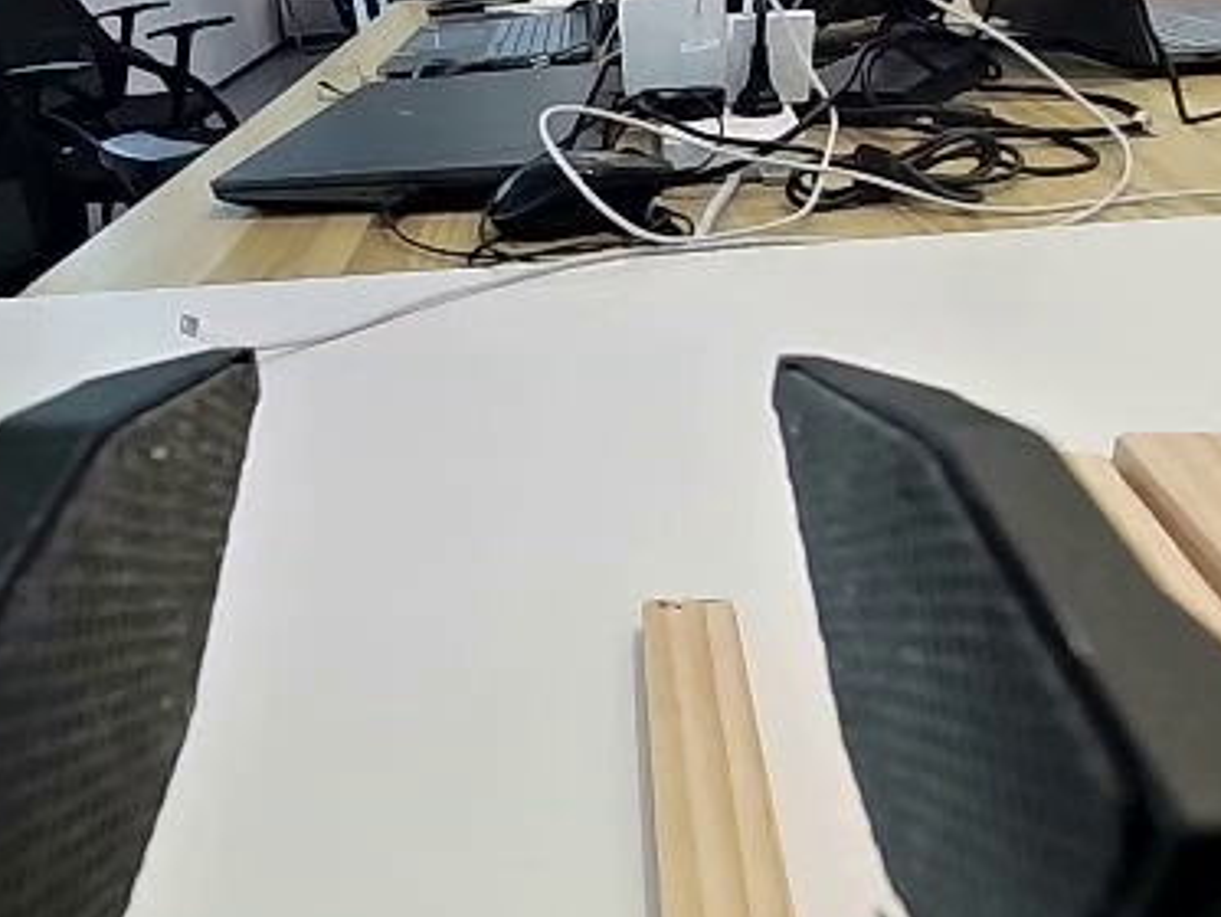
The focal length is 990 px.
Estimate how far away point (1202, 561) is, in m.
0.236
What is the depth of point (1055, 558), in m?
0.062
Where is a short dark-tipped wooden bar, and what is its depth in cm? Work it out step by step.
Position in the image: (725, 853)
Opposite edges: (653, 863), (780, 852)
Apparent span = sqrt((780 - 653)^2 + (863 - 852)^2) = 127 px
Real span ≈ 2.4 cm
Depth = focal length * real span / apparent span = 990 * 2.4 / 127 = 18.7 cm
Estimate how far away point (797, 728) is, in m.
0.227
